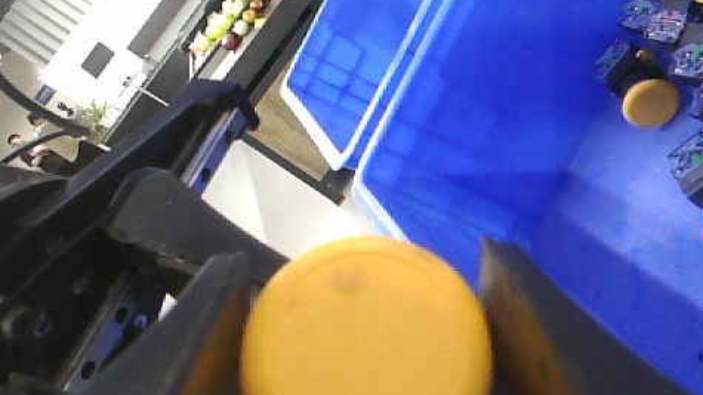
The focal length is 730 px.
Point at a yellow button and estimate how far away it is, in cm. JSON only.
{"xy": [366, 369], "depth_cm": 9.7}
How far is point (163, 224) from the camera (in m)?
0.178
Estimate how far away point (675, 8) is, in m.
0.513
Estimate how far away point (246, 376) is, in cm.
9.8
